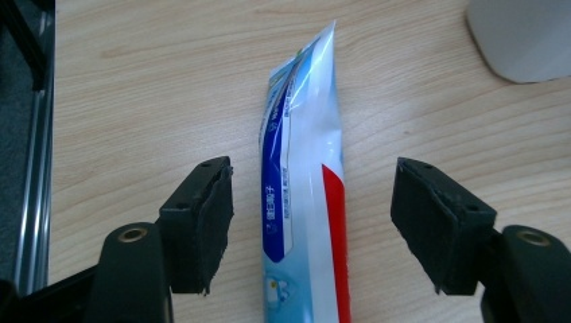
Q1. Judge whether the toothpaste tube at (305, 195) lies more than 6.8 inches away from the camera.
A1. nope

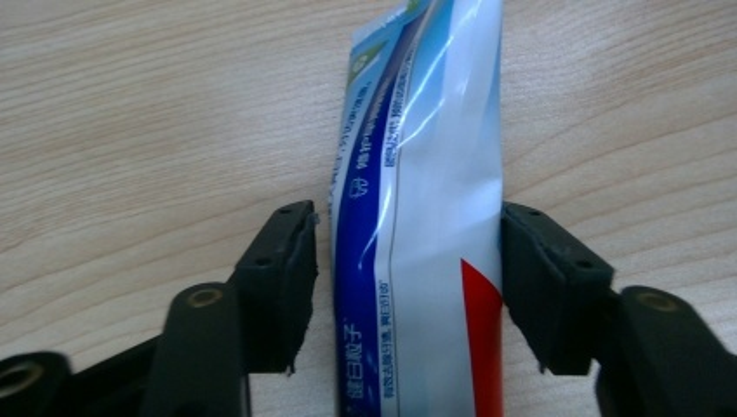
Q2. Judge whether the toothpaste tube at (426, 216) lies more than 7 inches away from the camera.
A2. nope

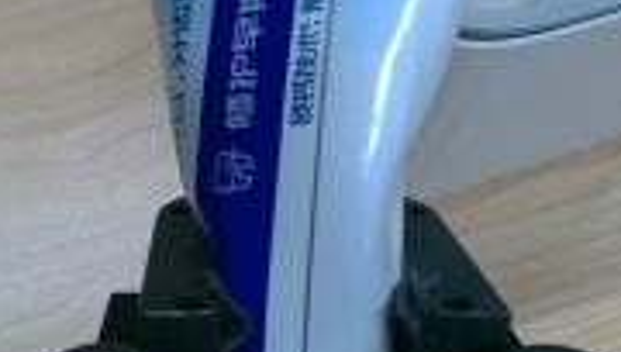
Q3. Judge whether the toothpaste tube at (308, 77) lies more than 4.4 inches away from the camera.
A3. nope

